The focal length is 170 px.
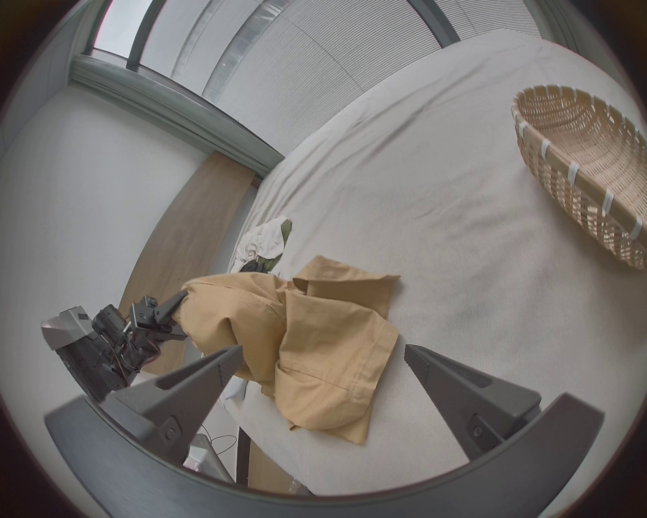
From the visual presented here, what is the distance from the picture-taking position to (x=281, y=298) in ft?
0.811

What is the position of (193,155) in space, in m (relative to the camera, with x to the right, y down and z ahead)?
(-1.013, -0.807, 1.037)

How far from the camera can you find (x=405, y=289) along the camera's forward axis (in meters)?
0.213

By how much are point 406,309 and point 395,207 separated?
16.9 cm

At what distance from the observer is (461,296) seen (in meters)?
0.159

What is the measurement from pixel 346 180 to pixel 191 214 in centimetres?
99.5

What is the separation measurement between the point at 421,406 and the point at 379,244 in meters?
0.229

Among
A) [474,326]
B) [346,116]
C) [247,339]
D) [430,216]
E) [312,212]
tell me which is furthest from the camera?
[346,116]

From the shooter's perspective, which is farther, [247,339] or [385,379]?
[247,339]

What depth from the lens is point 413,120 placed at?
1.064ft

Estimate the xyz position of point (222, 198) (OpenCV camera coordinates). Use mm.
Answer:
(-697, -420, 1064)

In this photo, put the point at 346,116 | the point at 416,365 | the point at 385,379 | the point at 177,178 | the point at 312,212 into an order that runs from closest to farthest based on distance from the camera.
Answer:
1. the point at 416,365
2. the point at 385,379
3. the point at 312,212
4. the point at 346,116
5. the point at 177,178

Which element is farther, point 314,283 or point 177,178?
point 177,178

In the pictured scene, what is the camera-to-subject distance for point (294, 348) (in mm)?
232

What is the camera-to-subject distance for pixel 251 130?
107.1 cm

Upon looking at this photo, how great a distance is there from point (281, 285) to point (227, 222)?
1004 millimetres

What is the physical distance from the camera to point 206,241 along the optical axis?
0.925 m

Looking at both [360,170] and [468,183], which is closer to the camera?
[468,183]

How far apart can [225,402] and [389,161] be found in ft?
2.678

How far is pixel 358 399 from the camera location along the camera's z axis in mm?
150

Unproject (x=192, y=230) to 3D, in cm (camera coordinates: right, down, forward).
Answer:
(-78.0, -17.2, 88.2)

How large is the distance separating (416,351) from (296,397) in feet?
0.593

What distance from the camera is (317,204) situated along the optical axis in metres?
0.476
